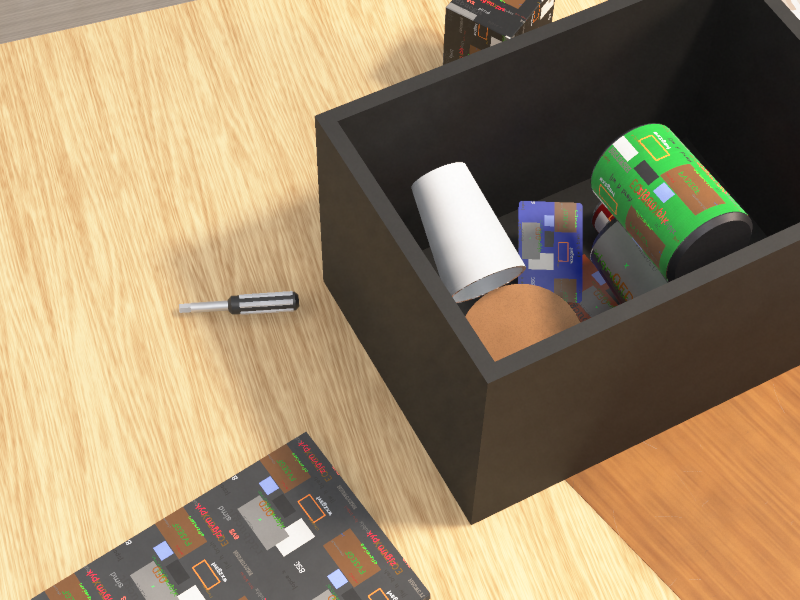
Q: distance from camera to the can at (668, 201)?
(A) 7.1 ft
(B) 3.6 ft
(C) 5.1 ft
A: (B) 3.6 ft
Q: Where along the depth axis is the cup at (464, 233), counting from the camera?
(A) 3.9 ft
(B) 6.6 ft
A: (A) 3.9 ft
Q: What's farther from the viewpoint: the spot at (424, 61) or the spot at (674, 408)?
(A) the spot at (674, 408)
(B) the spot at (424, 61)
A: (B) the spot at (424, 61)
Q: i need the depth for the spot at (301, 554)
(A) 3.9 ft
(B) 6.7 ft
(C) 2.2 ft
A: (A) 3.9 ft
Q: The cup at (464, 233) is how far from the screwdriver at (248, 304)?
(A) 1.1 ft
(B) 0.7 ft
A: (B) 0.7 ft
